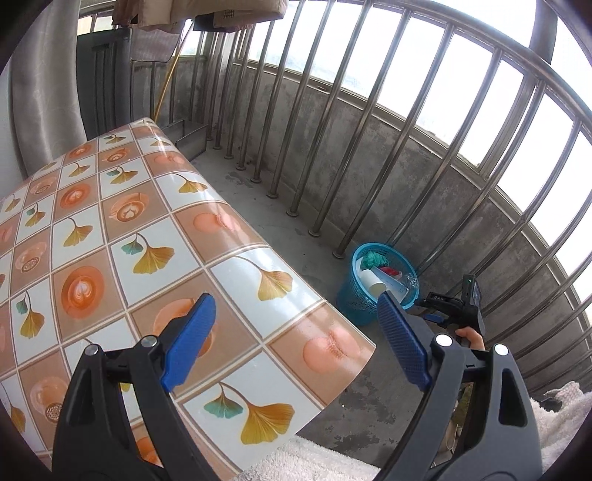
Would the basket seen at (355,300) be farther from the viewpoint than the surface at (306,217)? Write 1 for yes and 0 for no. 0
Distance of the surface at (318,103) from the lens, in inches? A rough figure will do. 35
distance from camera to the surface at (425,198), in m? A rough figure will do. 0.62
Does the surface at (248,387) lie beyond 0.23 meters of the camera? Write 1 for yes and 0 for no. 0
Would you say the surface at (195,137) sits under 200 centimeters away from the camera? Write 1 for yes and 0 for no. 1
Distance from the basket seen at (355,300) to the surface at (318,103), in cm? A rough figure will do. 82
